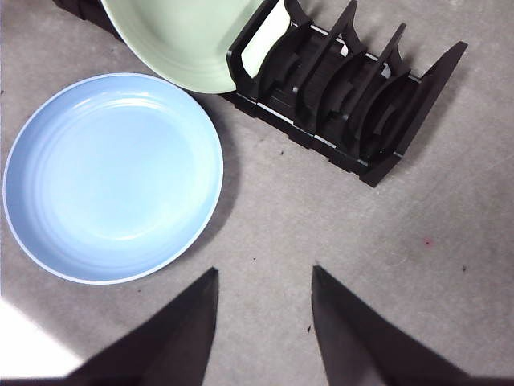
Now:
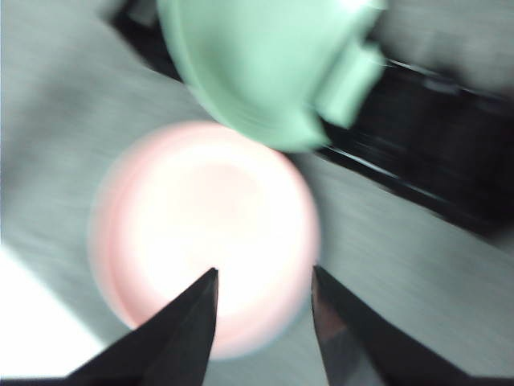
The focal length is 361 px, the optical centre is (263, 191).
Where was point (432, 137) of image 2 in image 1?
[333, 94]
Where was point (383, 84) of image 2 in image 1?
[295, 43]
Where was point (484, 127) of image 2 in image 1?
[375, 88]
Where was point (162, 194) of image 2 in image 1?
[72, 136]
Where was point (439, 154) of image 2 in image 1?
[339, 110]
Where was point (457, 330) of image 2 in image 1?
[345, 258]
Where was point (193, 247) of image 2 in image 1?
[105, 189]
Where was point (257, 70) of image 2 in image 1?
[176, 13]
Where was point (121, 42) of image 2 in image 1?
out of view
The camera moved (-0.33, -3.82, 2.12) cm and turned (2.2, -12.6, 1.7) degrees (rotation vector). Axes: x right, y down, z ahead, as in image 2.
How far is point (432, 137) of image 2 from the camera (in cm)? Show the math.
In image 1: (333, 94)
Lens distortion: small
With the camera's turn undone = (333, 94) rotated by (-2.2, 12.6, -1.7) degrees = (416, 99)
Parallax in y = 99 - 137 = -38 px
Pixels from centre = 99 - 191 = -92 px
Depth = (focal length * move down - pixels from centre * move ahead) / parallax = (361 * (-3.82) - (-92) * 2.12) / (-38) = (-1379.02 - (-195.04)) / (-38) = -1183.98 / (-38) = 31.2 cm
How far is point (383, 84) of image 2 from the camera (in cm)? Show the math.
In image 1: (295, 43)
Lens distortion: small
With the camera's turn undone = (295, 43) rotated by (-2.2, 12.6, -1.7) degrees = (372, 51)
Parallax in y = 51 - 84 = -33 px
Pixels from centre = 51 - 191 = -140 px
Depth = (focal length * move down - pixels from centre * move ahead) / parallax = (361 * (-3.82) - (-140) * 2.12) / (-33) = (-1379.02 - (-296.8)) / (-33) = -1082.22 / (-33) = 32.8 cm
